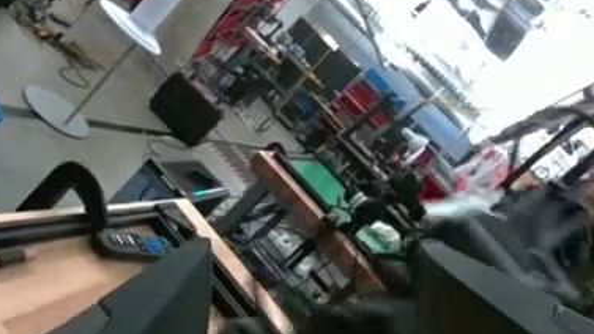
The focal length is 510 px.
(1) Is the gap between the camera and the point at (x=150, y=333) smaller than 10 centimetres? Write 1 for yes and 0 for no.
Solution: 1
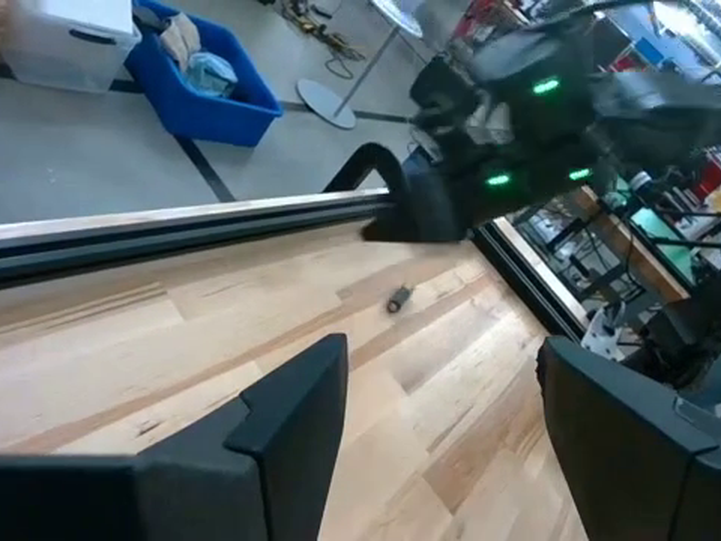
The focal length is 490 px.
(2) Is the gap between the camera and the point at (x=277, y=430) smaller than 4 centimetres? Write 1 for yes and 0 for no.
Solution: 0
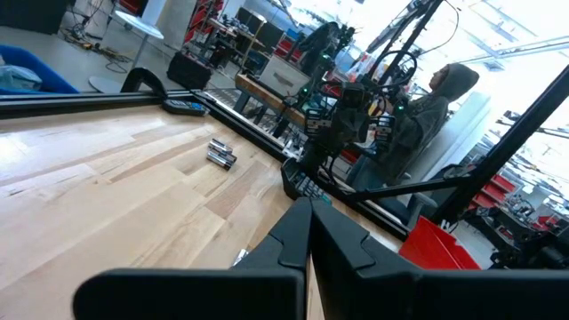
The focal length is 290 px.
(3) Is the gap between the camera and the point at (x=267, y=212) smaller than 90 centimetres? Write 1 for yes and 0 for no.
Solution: 1
